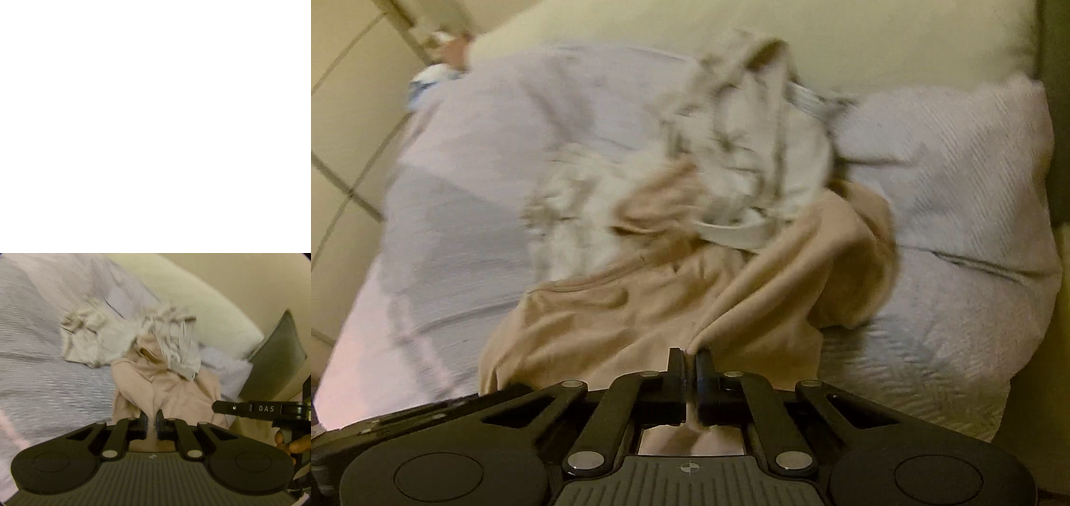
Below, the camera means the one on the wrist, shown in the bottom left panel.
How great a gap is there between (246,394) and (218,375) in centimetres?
23.5

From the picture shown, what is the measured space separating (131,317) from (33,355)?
1.005 feet

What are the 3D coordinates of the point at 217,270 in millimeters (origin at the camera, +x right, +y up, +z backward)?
(257, 421, -401)

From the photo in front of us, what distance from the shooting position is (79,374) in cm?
28.0

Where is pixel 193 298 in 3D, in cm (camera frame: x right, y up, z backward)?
(14.7, 28.3, -43.9)

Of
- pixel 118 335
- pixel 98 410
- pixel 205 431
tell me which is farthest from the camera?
pixel 118 335

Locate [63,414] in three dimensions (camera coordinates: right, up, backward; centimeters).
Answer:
(-16.5, -7.0, -22.2)

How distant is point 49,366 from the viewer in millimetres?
255

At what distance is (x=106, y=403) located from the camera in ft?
0.887

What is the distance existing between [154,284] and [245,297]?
36.7 centimetres

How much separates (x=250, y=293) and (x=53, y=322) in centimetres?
69.0

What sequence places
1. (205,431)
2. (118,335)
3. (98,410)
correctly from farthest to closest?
(118,335) > (98,410) > (205,431)

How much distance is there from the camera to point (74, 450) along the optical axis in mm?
56

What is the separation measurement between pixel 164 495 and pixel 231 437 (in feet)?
0.183

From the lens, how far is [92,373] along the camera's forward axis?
0.294 m

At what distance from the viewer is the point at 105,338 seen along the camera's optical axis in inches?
13.49

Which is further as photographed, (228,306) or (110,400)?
(228,306)

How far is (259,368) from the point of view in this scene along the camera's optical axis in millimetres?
437

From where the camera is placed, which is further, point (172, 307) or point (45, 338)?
point (172, 307)

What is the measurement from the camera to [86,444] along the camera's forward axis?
0.063m

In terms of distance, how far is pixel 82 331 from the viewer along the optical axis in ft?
1.068

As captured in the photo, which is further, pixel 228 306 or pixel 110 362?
pixel 228 306

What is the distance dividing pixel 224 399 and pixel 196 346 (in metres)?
0.199
